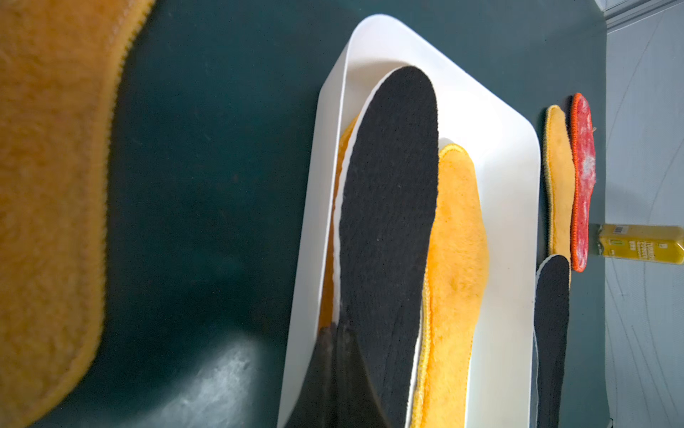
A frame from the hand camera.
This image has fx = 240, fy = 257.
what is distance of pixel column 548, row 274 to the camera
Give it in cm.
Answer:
Depth: 27 cm.
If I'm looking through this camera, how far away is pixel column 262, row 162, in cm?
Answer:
Estimated at 12 cm.
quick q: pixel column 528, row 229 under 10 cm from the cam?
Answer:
no
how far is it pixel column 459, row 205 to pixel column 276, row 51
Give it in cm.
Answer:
I get 15 cm.
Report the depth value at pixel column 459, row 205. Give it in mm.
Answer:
Its depth is about 175 mm.
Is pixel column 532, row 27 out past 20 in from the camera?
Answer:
no
